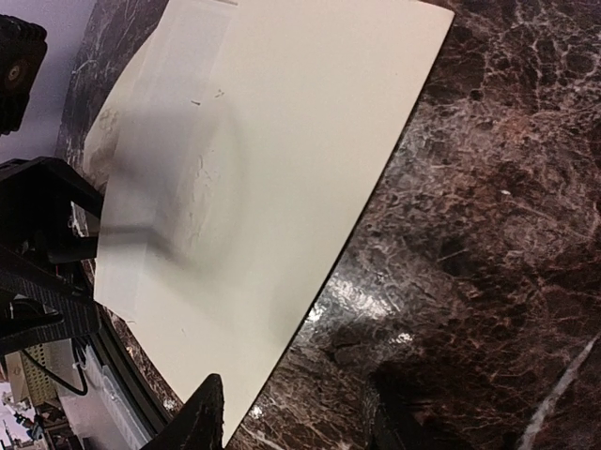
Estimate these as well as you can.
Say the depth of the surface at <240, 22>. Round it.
13 centimeters.
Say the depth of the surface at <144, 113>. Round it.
15 centimeters.
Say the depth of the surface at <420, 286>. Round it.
9 centimeters.
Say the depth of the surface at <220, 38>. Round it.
14 centimeters.
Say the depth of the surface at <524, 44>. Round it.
6 centimeters.
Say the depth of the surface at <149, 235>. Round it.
17 centimeters.
